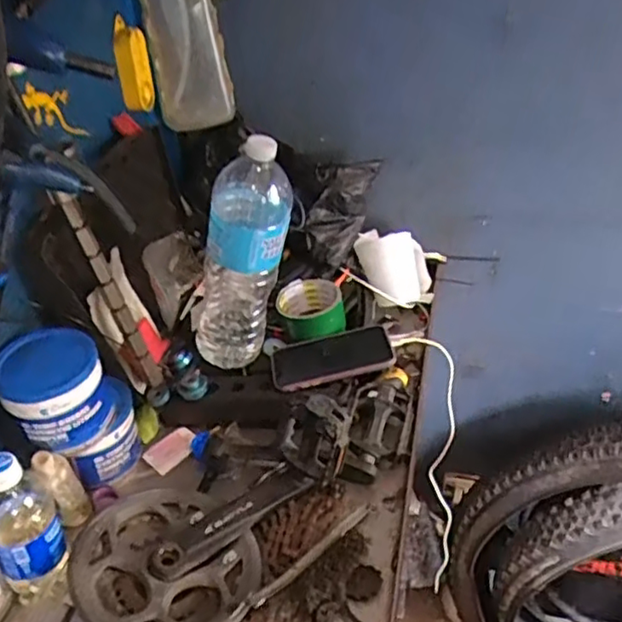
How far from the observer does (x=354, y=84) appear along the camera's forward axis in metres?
0.866

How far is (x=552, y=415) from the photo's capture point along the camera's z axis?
1.210 meters

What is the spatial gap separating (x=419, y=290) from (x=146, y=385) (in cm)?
43.0

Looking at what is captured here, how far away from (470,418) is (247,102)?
0.719 meters

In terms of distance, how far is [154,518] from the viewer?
675 millimetres

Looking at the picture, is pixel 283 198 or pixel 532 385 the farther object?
pixel 532 385

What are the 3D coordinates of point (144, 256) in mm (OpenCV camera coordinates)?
(-221, -73, 854)

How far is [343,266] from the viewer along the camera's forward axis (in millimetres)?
943

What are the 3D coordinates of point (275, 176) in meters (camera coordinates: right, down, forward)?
(-0.038, -0.143, 0.688)

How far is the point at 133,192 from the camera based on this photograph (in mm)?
867

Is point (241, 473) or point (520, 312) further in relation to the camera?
point (520, 312)

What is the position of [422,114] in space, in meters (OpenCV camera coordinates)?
(0.148, -0.262, 0.859)

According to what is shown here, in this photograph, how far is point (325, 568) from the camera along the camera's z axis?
60.8cm

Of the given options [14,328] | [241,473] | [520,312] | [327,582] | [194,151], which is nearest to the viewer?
[327,582]

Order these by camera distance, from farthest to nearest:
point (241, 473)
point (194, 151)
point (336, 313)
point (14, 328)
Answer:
point (194, 151) > point (336, 313) > point (241, 473) > point (14, 328)

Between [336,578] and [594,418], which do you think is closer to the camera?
[336,578]

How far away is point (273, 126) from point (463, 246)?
0.373 m

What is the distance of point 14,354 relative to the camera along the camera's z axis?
2.103 feet

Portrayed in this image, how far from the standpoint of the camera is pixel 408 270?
0.976 m

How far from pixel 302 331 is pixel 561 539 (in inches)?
24.59

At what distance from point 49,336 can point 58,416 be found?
0.276ft

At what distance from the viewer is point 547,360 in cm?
115.0

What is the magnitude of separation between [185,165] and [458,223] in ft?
1.429
